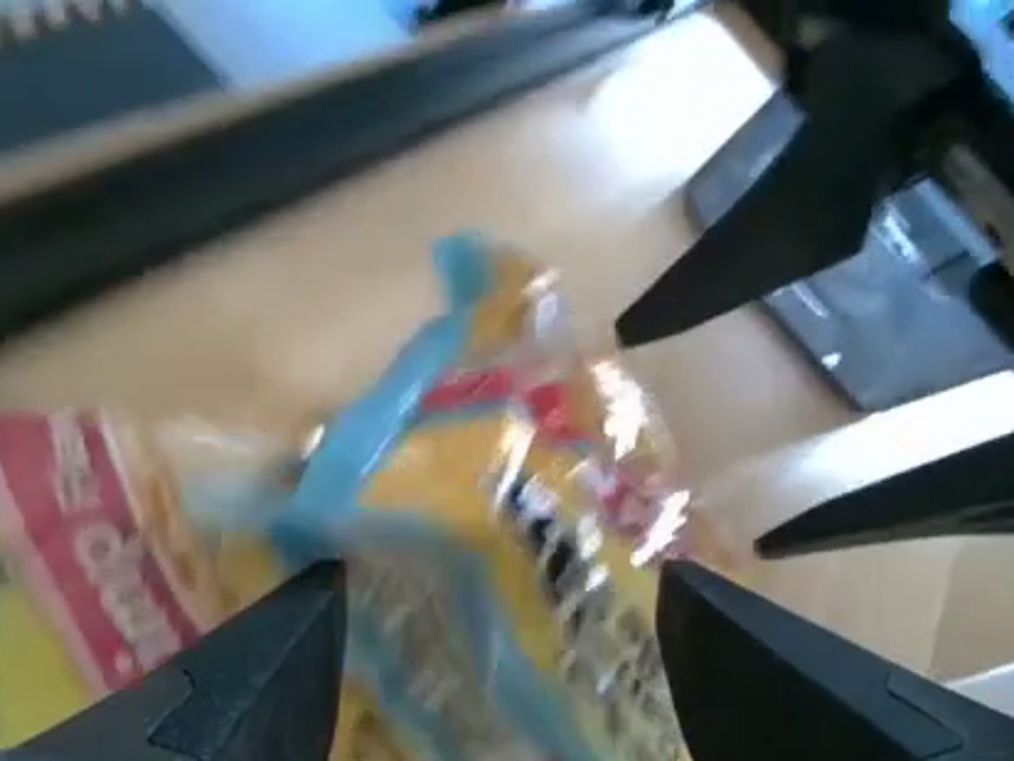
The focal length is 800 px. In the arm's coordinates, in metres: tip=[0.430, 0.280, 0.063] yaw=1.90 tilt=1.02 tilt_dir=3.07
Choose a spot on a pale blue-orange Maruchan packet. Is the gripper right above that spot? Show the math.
Pale blue-orange Maruchan packet: at (493, 501)
Where the gripper would land: (495, 592)
Gap right in the image: about -0.002 m
Gap up in the image: about 0.012 m
Image right, in the arm's axes = (cos(yaw), sin(yaw)) = (cos(1.90), sin(1.90)) = (-0.323, 0.946)
Image up, in the arm's axes = (-sin(yaw), cos(yaw)) = (-0.946, -0.323)
Move = gap right * image right + gap up * image up = -0.002 * (-0.323, 0.946) + 0.012 * (-0.946, -0.323) = (-0.011, -0.006) m
New position = tip + move = (0.430, 0.280) + (-0.011, -0.006) = (0.419, 0.274) m
Length of the move = sqrt((-0.011)^2 + (-0.006)^2) = 0.013 m
Lined up (within 0.02 m)? 0.013 < 0.02, so yes
